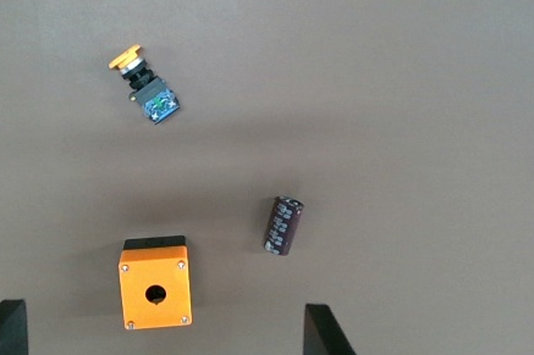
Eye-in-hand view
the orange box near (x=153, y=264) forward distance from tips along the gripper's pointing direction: 12.7 inches
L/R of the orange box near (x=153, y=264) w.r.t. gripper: left
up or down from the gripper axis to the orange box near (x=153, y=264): down
